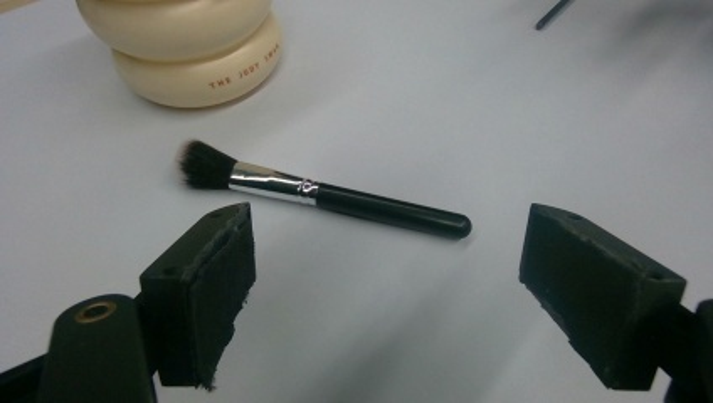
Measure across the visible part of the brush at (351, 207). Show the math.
Physical size ≈ 14.5 cm
Edges: (180, 160), (462, 238)
Apparent size = √((462 − 180)² + (238 − 160)²) = 293 px
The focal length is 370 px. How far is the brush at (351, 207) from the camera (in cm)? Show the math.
Depth = focal length × physical size ÷ apparent size = 370 × 14.5 ÷ 293 = 18.3 cm
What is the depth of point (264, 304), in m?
0.155
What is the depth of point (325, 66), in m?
0.246
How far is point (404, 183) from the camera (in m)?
0.191
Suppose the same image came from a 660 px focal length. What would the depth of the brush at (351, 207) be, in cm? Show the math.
Depth = focal length × physical size ÷ apparent size = 660 × 14.5 ÷ 293 = 32.7 cm
